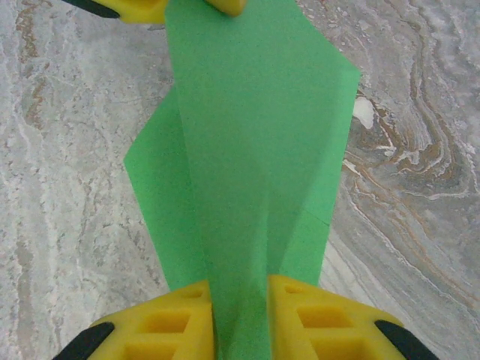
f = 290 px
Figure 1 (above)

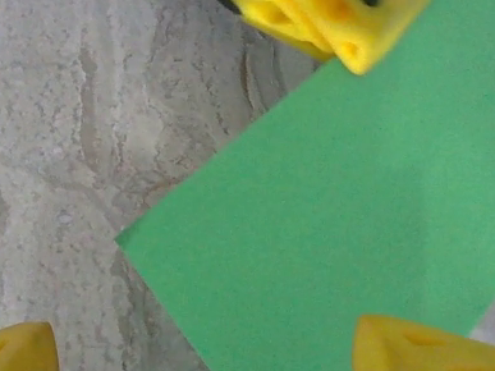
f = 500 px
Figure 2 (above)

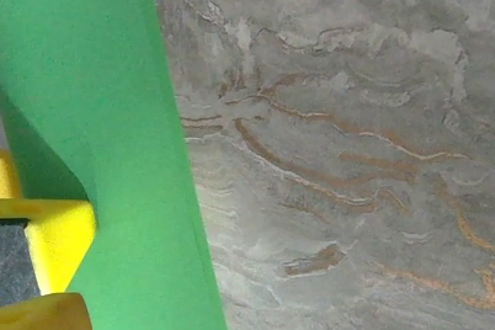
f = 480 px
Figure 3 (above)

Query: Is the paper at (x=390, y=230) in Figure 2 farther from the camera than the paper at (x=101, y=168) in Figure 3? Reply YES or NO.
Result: NO
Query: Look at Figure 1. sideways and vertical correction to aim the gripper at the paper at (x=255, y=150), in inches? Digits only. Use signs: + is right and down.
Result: (0.2, -1.3)
